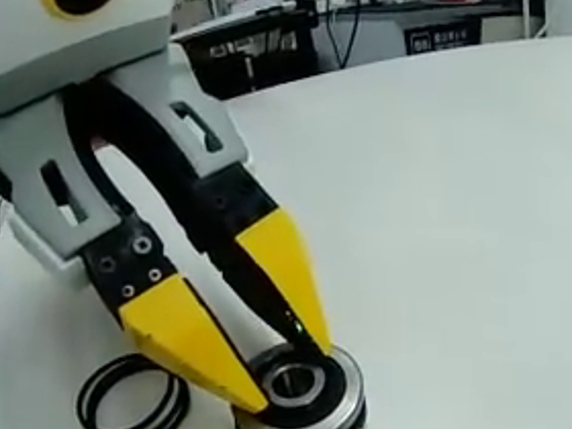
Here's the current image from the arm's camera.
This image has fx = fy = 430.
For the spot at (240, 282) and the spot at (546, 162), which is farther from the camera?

The spot at (546, 162).

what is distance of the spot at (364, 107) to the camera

43.9 centimetres.

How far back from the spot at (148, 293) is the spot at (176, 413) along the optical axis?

2.3 centimetres.

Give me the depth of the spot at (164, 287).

12.0 centimetres.

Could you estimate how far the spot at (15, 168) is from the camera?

12.2 centimetres.

